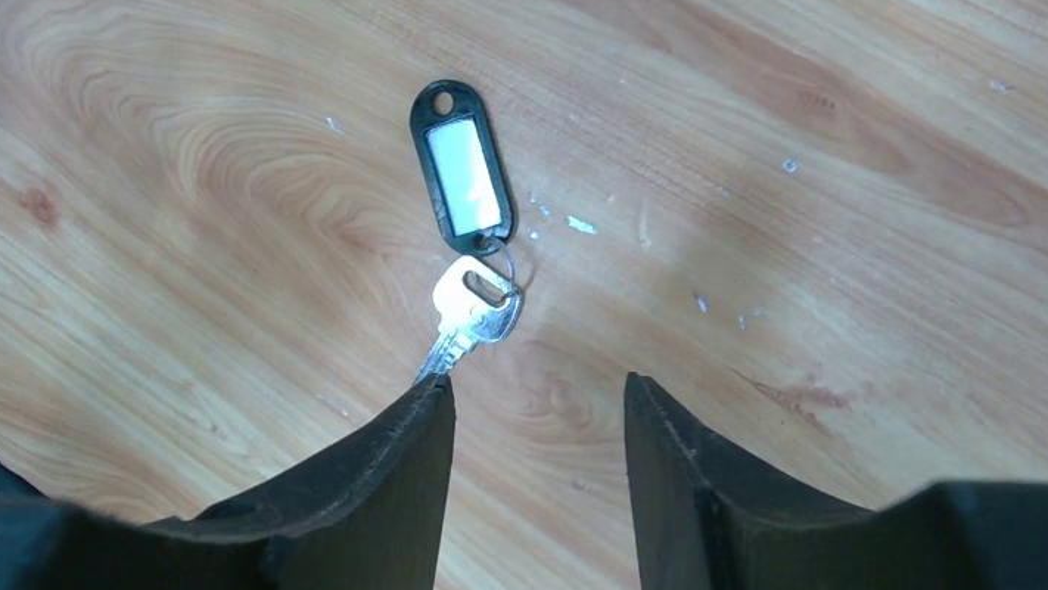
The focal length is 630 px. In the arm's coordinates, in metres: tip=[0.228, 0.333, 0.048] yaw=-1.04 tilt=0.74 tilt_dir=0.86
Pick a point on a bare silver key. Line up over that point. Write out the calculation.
Bare silver key: pixel (478, 322)
Going straight down, the gripper lands at: (552, 356)
Error right in the picture: about -0.022 m
Error up in the picture: about 0.010 m
Picture right, in the arm's axes = (cos(yaw), sin(yaw)) = (cos(-1.04), sin(-1.04)) = (0.506, -0.862)
Picture up, in the arm's axes = (-sin(yaw), cos(yaw)) = (0.862, 0.506)
Move = error right * picture right + error up * picture up = -0.022 * (0.506, -0.862) + 0.010 * (0.862, 0.506) = (-0.003, 0.024) m
Target = tip + move = (0.228, 0.333) + (-0.003, 0.024) = (0.225, 0.357) m
Distance to move = sqrt((-0.003)^2 + 0.024^2) = 0.024 m
Lined up before moving (within 0.02 m)? 0.024 >= 0.02, so no
